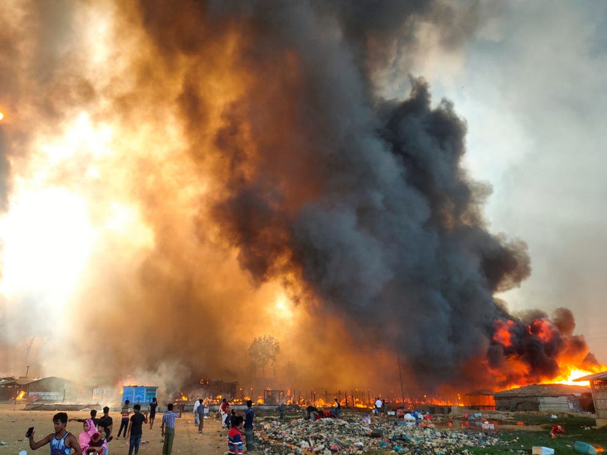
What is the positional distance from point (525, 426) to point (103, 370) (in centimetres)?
6840

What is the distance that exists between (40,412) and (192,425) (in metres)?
22.0

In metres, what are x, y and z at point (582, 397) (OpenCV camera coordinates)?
(31.76, 19.32, 44.66)

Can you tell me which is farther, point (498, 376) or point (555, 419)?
point (498, 376)

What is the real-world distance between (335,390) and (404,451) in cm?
5295

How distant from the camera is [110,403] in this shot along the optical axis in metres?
50.6

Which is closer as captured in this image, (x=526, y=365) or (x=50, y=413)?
(x=50, y=413)

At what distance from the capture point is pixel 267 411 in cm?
4272

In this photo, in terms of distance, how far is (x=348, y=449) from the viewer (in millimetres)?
18609

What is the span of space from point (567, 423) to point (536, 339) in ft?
138

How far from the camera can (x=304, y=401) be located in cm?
6088

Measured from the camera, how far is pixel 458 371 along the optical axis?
6450 cm

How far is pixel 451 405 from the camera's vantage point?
2251 inches

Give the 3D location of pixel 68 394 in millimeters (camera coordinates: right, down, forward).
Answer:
(-36585, 26064, 61125)

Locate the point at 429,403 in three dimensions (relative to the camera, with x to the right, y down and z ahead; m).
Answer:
(18.79, 26.29, 58.44)

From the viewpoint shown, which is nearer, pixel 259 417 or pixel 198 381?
pixel 259 417

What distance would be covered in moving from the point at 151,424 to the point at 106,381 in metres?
53.4

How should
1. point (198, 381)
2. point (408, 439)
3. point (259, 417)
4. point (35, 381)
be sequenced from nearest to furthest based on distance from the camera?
point (408, 439)
point (259, 417)
point (35, 381)
point (198, 381)

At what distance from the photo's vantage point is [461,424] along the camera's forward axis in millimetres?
33344

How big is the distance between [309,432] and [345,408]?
26.8m

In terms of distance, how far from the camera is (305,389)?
72.1 meters

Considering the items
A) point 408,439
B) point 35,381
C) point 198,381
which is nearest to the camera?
point 408,439

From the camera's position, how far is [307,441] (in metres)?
20.0
